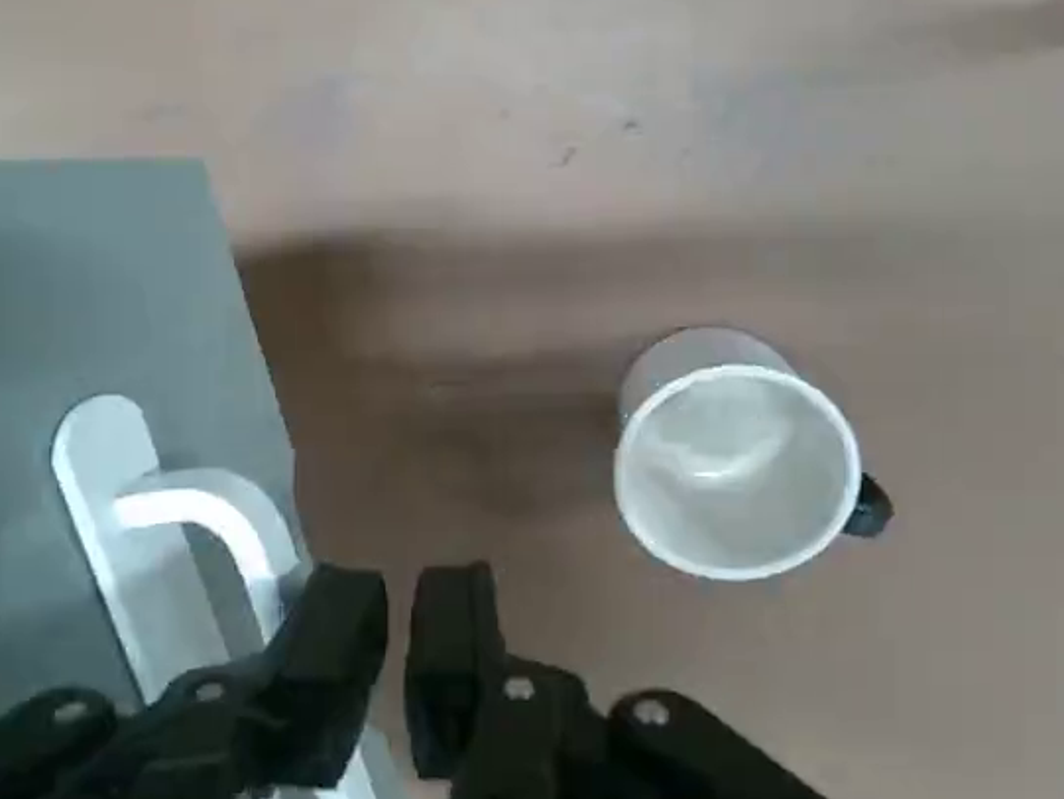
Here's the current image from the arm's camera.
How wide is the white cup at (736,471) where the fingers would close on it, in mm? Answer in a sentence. Edge to edge, the white cup at (736,471) spans 94 mm.
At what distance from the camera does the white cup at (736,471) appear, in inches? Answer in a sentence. The white cup at (736,471) is at a depth of 15.3 in.
